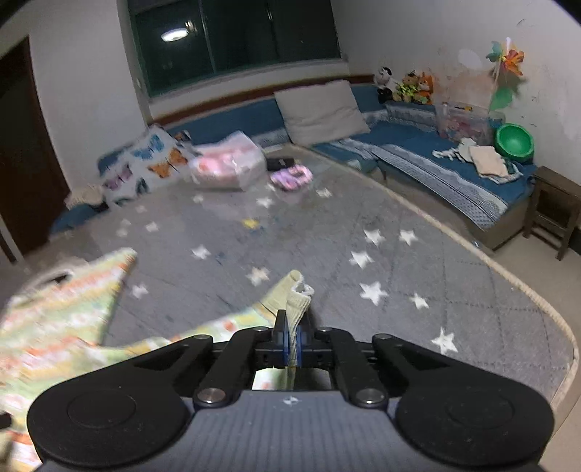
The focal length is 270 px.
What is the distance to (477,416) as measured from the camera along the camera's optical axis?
39 millimetres

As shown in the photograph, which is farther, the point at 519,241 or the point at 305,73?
the point at 305,73

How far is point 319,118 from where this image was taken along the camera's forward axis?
1.724 m

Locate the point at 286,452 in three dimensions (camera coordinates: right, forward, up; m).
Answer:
(-0.001, 0.039, -0.036)

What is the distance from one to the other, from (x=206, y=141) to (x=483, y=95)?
1.912 m

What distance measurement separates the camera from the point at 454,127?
129.7 cm

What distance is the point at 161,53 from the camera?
1797mm

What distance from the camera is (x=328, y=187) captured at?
389 mm

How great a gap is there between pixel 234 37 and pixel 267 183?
8.394 feet

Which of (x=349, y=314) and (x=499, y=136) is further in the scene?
(x=499, y=136)

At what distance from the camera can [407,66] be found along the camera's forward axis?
165.1cm

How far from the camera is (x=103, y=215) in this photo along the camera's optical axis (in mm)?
520

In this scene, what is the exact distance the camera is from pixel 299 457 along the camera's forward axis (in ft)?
0.123

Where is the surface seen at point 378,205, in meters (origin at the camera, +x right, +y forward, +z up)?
(0.110, 0.324, 0.058)

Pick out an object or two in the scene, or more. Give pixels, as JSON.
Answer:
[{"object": "cream ribbed cuff", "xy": [298, 294]}, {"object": "dark side table", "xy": [556, 207]}, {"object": "shirt", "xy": [62, 316]}]

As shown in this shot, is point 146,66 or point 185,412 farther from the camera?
point 146,66

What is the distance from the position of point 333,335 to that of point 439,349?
115 mm

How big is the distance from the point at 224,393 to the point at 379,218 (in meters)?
0.282
